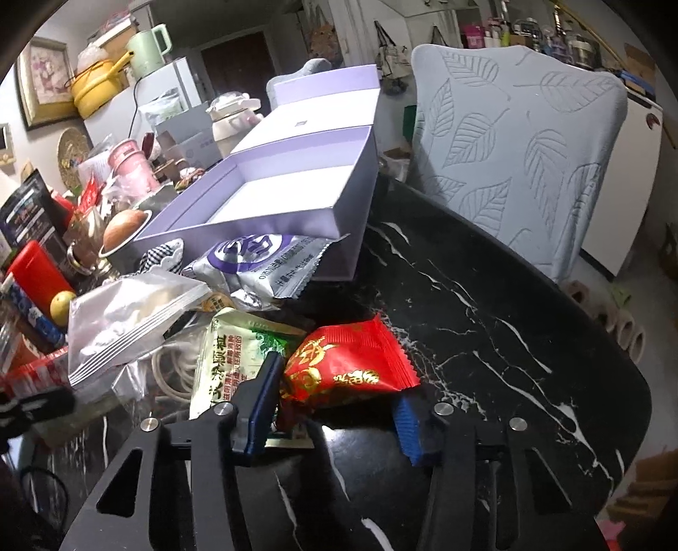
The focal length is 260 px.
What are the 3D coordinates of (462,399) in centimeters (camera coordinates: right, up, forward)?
(6.4, -5.5, 11.1)

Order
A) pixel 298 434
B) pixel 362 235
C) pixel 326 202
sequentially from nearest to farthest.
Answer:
pixel 298 434
pixel 362 235
pixel 326 202

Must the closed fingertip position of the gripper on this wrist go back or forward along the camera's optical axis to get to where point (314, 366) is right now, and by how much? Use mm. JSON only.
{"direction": "back", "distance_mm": 27}

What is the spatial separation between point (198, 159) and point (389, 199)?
567 mm

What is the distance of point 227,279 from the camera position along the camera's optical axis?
0.447 ft

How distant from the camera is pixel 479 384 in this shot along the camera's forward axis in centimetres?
11.4

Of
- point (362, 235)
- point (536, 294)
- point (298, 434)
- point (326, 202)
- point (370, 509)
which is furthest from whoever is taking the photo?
point (326, 202)

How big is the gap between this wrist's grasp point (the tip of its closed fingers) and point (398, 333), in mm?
42

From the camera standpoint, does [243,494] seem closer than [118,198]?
Yes

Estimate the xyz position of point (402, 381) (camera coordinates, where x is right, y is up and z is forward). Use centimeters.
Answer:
(2.4, -3.3, 8.6)

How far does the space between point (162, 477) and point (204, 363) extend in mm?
74

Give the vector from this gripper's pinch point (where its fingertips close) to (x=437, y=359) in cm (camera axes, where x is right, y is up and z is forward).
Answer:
(5.5, -0.1, 0.1)

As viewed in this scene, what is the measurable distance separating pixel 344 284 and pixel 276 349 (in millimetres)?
73

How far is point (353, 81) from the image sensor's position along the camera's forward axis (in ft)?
1.301

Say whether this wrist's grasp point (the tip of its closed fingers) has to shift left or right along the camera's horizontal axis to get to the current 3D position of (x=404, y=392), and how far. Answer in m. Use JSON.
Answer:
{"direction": "right", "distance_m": 0.024}

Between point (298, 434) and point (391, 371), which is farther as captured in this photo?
point (298, 434)

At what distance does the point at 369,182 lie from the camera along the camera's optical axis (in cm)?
24.8

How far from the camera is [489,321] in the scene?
13.6 centimetres

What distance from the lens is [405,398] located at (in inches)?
3.22

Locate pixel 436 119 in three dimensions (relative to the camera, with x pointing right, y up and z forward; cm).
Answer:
(20.7, 34.1, 41.5)

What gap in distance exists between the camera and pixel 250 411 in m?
0.077

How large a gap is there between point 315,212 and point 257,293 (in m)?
0.059

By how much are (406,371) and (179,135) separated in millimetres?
781

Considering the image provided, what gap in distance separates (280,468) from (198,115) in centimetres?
83.8

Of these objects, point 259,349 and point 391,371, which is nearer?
point 391,371

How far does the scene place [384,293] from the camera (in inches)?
6.67

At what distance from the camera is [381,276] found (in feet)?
0.594
